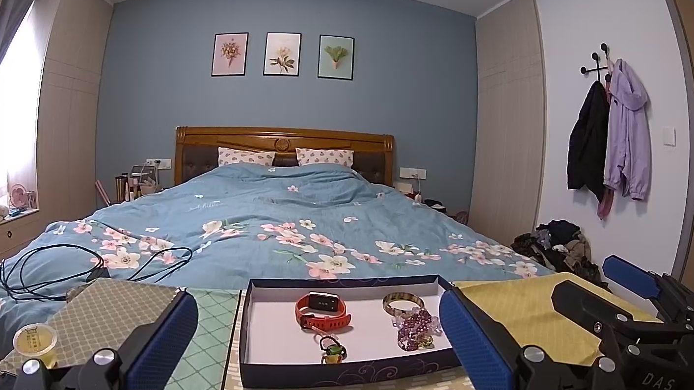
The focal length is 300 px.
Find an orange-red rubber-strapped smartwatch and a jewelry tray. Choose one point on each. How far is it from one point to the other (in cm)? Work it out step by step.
Orange-red rubber-strapped smartwatch: at (334, 316), depth ≈ 35.1 cm
Jewelry tray: at (280, 354), depth ≈ 29.9 cm
Offset across the image ≈ 6.7 cm
Depth offset = 35.1 − 29.9 = 5.2 cm
Total distance = √(offset across the image² + depth offset²) = √(6.7² + 5.2²) = 8.5 cm
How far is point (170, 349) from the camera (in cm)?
8.2
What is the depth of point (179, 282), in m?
0.566
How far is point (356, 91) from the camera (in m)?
2.404
